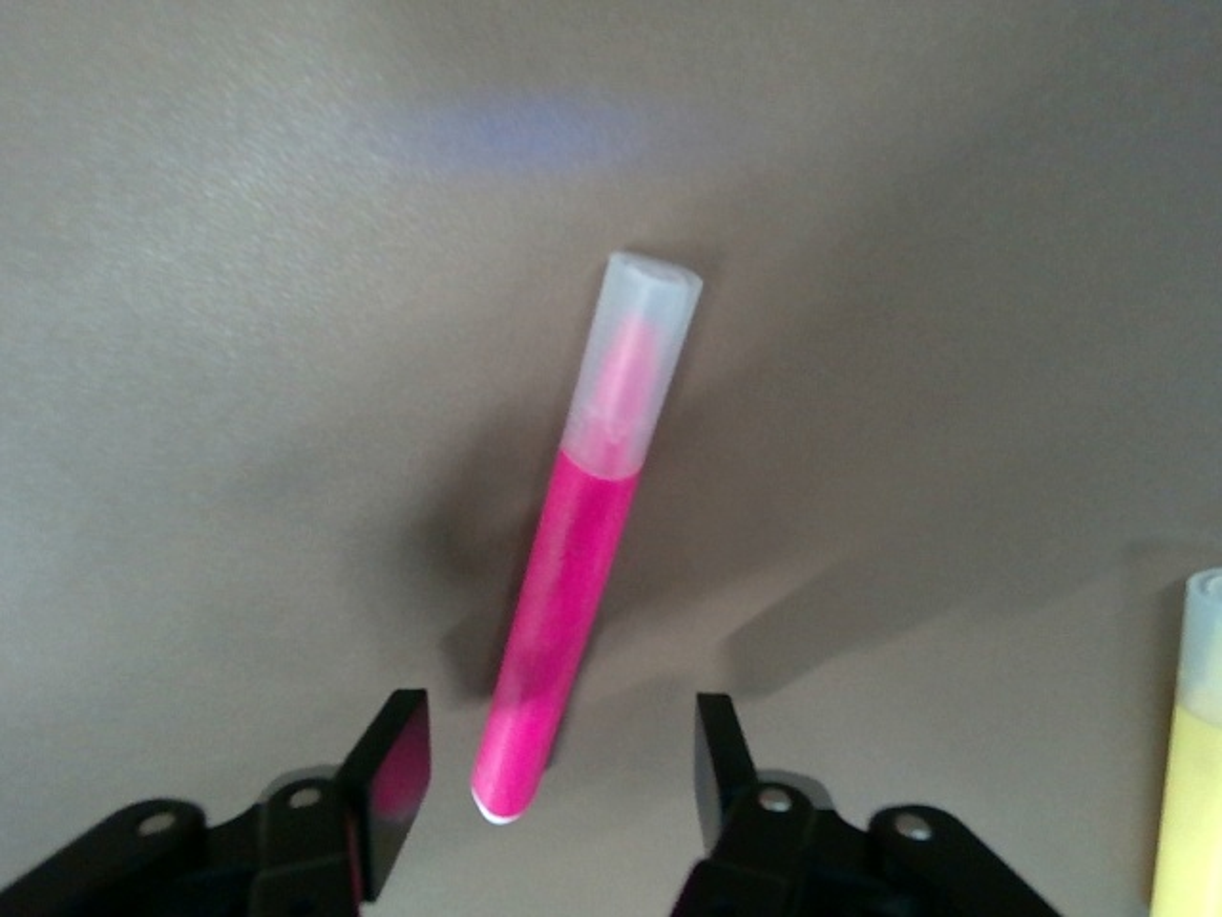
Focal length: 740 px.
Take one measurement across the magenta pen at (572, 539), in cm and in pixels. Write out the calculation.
Real size ~ 1.5 cm
Edges: (539, 529), (613, 553)
Size in the image = sqrt((613 - 539)**2 + (553 - 529)**2) = 78 px
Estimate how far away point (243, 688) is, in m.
0.167
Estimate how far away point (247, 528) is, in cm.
14.9
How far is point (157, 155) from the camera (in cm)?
11.8
